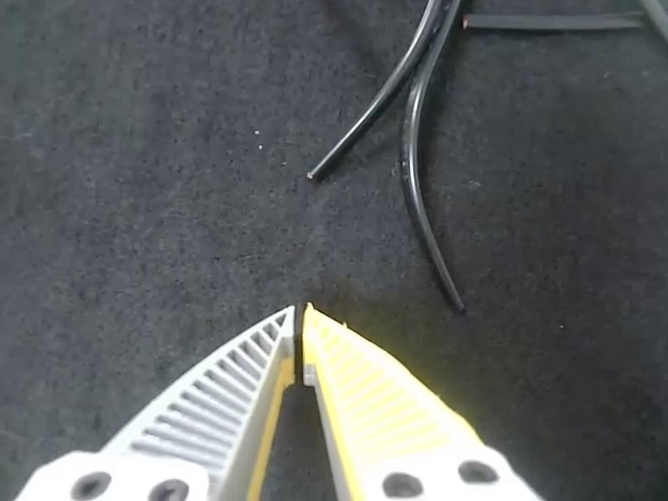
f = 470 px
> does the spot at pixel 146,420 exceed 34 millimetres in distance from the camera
Yes
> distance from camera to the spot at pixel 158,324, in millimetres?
133 millimetres
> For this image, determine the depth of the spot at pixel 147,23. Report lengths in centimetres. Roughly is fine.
14 centimetres
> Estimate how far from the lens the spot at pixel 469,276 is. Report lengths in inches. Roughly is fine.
5 inches
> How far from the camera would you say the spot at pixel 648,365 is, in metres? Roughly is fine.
0.14 metres
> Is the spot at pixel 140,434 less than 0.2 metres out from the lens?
Yes
